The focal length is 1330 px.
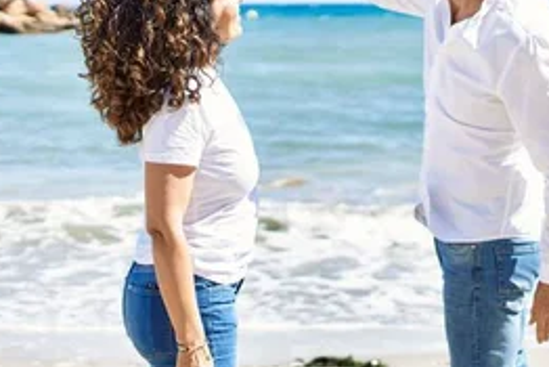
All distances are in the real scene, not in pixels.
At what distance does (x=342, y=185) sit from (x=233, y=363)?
9.67 metres

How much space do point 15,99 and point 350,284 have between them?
1418 centimetres

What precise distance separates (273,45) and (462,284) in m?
37.5

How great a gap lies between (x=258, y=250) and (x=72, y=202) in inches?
109

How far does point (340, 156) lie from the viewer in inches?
579

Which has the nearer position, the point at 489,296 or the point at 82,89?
the point at 489,296

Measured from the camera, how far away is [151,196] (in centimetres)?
276

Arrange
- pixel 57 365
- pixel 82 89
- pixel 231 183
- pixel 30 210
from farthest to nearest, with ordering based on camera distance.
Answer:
pixel 82 89 > pixel 30 210 > pixel 57 365 > pixel 231 183

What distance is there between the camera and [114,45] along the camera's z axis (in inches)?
110

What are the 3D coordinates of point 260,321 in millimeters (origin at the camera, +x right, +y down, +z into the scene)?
(-73, 737, 7103)

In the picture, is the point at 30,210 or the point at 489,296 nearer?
the point at 489,296

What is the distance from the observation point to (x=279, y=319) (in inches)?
281

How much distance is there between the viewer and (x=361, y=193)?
1214cm

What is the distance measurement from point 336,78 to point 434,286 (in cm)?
1850

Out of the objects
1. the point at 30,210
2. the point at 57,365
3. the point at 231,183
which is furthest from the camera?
the point at 30,210

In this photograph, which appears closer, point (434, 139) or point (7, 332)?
point (434, 139)

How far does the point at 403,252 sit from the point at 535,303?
5.88 metres

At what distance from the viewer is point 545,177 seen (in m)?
3.12

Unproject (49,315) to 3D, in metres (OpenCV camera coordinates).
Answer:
(-1.21, 0.72, 7.30)

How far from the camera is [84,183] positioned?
42.5ft

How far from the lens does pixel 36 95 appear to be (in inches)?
863

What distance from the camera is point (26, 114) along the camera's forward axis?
1931 centimetres

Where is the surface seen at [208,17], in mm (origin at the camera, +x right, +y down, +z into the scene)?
(-137, -347, 2837)
